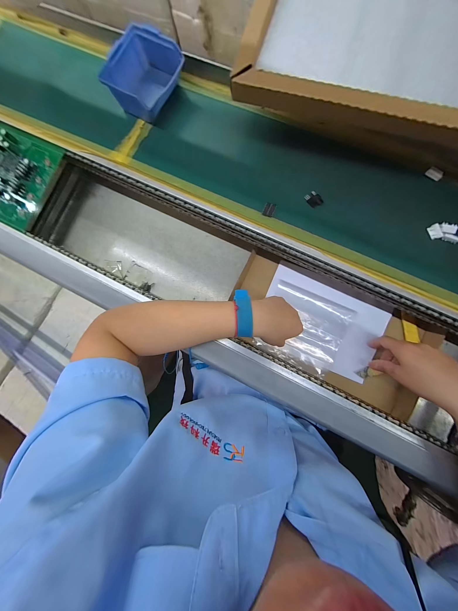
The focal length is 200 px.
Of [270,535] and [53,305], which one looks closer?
[270,535]

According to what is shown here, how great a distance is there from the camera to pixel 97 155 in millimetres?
349

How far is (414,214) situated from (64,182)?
2.203ft

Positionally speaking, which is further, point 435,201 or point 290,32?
point 435,201

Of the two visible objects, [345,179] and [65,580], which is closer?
[65,580]

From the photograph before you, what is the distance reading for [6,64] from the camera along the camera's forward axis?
1.262 ft

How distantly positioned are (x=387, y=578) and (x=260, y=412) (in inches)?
6.29

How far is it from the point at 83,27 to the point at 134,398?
68.4 cm

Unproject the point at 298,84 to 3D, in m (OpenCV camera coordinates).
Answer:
(0.078, -0.250, 0.230)

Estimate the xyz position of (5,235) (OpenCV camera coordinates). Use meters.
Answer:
(-0.376, -0.117, 0.342)

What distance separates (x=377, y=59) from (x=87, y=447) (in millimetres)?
490

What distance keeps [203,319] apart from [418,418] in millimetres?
447

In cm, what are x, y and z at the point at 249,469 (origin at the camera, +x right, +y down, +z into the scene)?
(2.0, 16.5, 20.5)

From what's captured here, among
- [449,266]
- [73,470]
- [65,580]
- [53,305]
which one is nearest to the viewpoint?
[65,580]

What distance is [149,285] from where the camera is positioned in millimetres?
436

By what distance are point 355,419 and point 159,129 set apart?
1.786ft

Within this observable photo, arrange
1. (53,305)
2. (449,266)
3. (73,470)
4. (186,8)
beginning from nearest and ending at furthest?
(73,470) < (449,266) < (186,8) < (53,305)

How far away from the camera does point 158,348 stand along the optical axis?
0.256 metres

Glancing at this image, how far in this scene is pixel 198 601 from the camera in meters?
0.105

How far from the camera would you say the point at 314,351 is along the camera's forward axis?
391 millimetres

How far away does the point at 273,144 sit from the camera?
1.060 ft

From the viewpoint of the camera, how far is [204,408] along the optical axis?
23.8 centimetres

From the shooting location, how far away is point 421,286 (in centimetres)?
27.7
